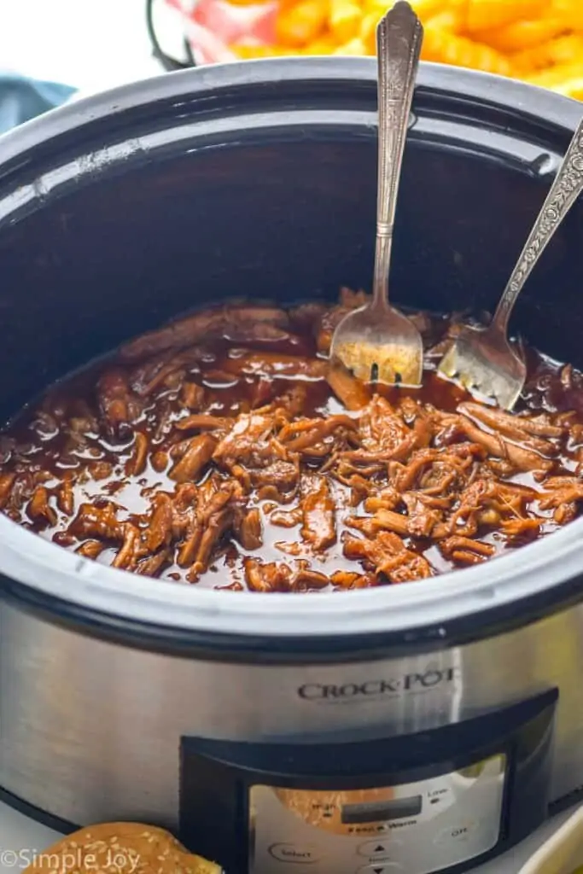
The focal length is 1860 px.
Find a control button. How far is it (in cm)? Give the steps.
Pixel: (294, 853)
Endpoints: (268, 849), (320, 857)
Span in the image = sqrt((320 - 268)^2 + (857 - 849)^2) = 53 px
Physical span: about 2.5 cm
Distance = focal length * physical span / span in the image = 1860 * 2.5 / 53 = 87.7 cm
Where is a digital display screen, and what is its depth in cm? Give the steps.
Pixel: (381, 810)
Endpoints: (341, 815), (421, 805)
Span in the image = sqrt((421 - 341)^2 + (815 - 805)^2) = 81 px
Physical span: about 3.7 cm
Distance = focal length * physical span / span in the image = 1860 * 3.7 / 81 = 85.0 cm
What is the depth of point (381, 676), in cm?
81.6
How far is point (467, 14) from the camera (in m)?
1.280
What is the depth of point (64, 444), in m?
1.077
